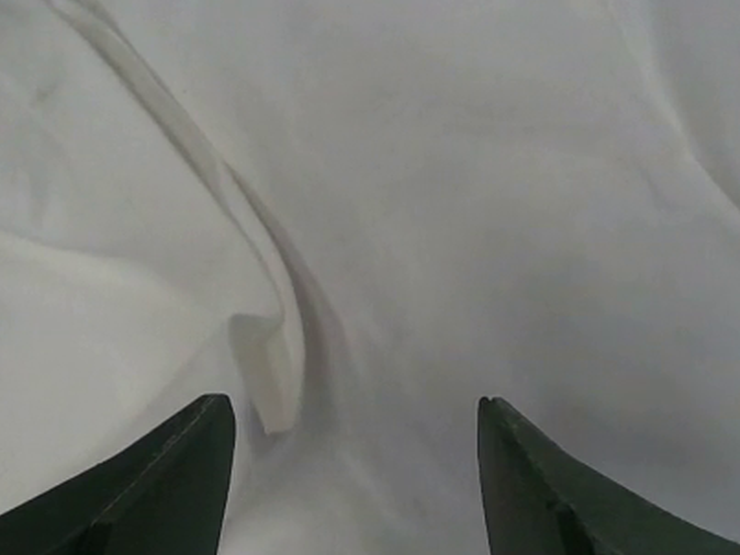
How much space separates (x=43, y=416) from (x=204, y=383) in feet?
0.22

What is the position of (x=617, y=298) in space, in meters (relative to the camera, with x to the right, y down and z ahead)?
(0.056, 0.005, 0.160)

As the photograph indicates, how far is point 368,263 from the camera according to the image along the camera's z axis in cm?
18.3

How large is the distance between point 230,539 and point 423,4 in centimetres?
15.5

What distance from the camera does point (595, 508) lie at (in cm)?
8.7

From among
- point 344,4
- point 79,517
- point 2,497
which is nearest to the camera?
point 79,517

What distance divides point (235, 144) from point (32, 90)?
7.6 centimetres

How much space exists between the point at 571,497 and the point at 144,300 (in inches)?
6.08

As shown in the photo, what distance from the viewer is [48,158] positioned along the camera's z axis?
0.22 m

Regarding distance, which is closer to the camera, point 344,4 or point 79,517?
point 79,517

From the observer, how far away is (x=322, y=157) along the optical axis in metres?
0.19

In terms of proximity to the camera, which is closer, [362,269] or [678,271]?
[678,271]

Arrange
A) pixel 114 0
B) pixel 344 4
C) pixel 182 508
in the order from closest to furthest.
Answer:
pixel 182 508, pixel 344 4, pixel 114 0

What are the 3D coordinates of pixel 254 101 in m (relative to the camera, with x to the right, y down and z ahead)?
(-0.031, -0.047, 0.193)

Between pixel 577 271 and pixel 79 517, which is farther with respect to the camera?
pixel 577 271

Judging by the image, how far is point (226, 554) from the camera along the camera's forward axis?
0.21 meters

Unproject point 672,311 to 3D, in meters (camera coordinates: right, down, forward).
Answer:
(0.067, 0.008, 0.155)

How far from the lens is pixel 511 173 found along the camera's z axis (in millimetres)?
167

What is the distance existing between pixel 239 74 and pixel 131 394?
10.0 cm

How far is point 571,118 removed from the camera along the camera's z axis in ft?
0.53

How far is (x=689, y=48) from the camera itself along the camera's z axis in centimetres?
15.0

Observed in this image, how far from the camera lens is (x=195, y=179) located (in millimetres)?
202

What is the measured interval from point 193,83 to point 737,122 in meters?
0.14
